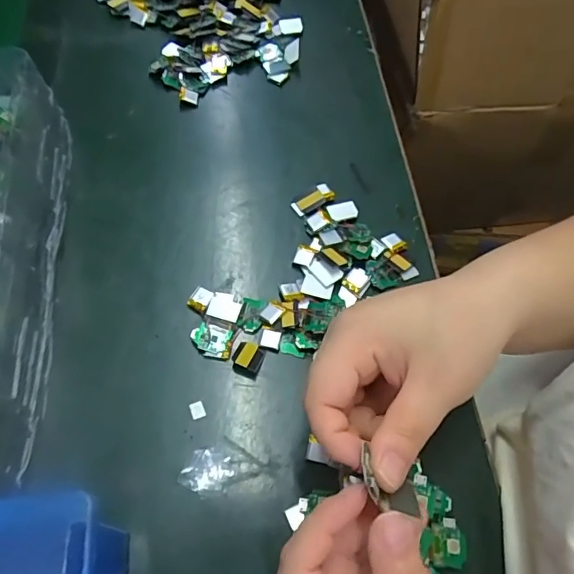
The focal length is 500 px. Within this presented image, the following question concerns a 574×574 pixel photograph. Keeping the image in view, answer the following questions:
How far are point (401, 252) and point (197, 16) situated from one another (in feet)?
1.016

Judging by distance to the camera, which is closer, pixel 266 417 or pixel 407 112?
pixel 266 417

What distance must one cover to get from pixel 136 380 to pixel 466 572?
0.227 m

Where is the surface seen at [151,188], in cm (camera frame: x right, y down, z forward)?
(-10.9, -7.9, 40.6)

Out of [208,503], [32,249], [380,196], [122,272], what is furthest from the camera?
[380,196]

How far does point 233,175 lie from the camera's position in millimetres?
410

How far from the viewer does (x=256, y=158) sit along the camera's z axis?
0.423m

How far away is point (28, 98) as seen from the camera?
0.365 m

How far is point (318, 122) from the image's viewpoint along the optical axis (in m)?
0.459

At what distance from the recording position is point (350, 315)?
9.41 inches

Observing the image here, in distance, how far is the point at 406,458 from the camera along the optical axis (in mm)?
213

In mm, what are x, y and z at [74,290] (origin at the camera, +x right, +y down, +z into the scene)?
(-150, 3, 352)

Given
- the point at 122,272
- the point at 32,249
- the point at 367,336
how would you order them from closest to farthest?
the point at 367,336 → the point at 32,249 → the point at 122,272

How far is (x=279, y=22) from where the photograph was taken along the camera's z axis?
1.665 ft

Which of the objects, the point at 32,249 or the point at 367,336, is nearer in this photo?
the point at 367,336

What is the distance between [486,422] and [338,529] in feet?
0.660

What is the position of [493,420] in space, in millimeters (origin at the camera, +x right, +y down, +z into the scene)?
(150, 97, 361)

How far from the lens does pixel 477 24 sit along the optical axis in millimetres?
476

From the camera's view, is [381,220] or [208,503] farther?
[381,220]

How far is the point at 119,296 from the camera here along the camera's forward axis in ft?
1.174

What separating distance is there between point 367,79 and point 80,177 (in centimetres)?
28.1

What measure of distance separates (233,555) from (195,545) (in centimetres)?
2.2

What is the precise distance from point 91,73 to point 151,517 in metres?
0.385
